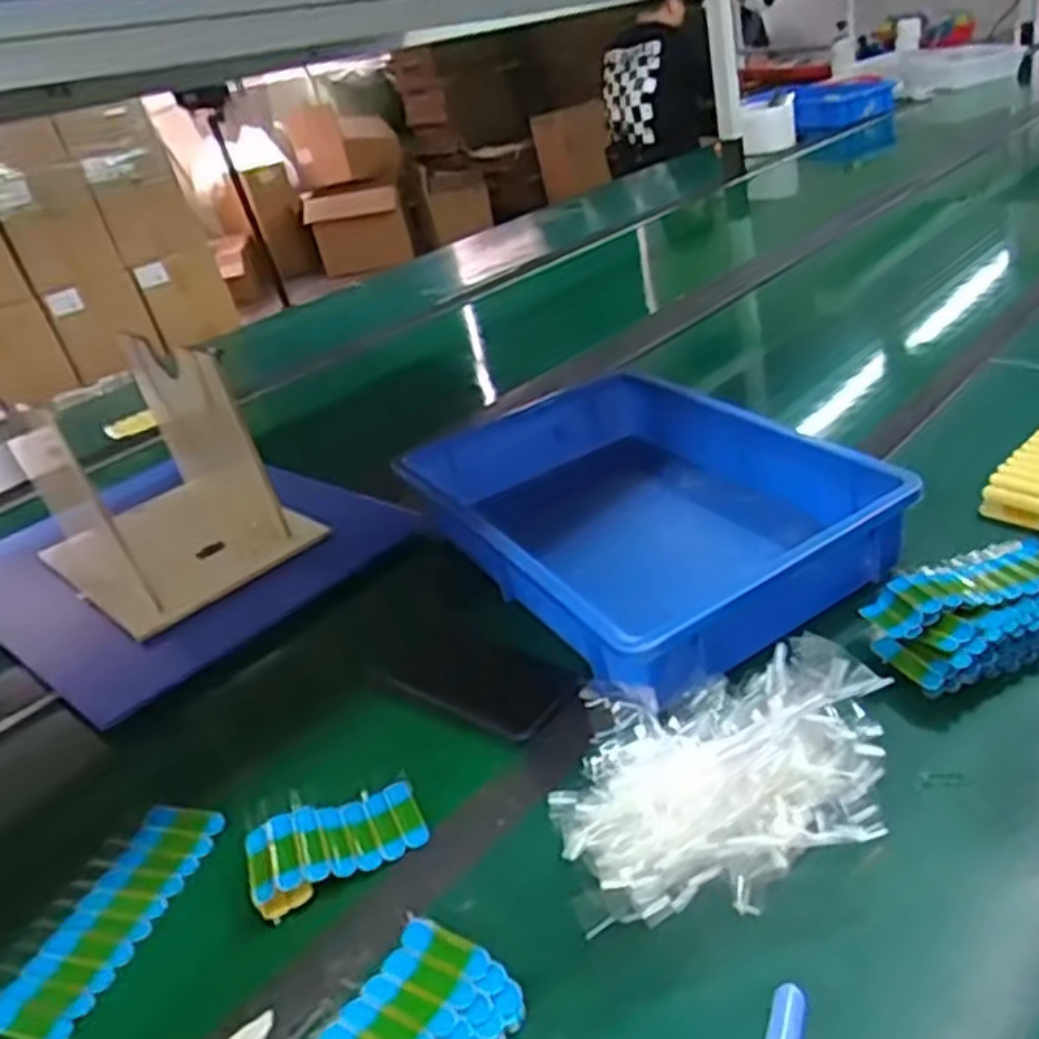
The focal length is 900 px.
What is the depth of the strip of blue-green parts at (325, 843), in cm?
57.5
